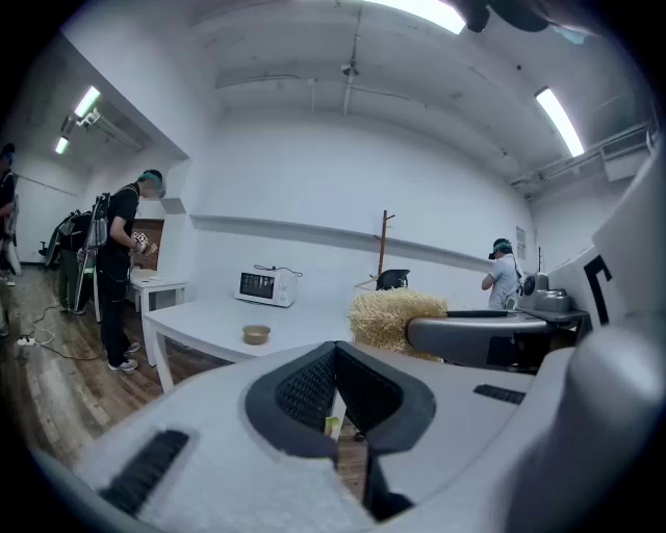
In camera coordinates, point x=336, y=245 has a depth of 1.6 m.
The estimated depth of point x=469, y=183 from the camera is 1.6 m.
Looking at point x=370, y=337 and point x=312, y=214, the camera sits closer to point x=370, y=337.
The picture puts point x=199, y=185 at a depth of 1.4 m.
In this image, the depth of point x=434, y=268 is roughly 1.6 m.
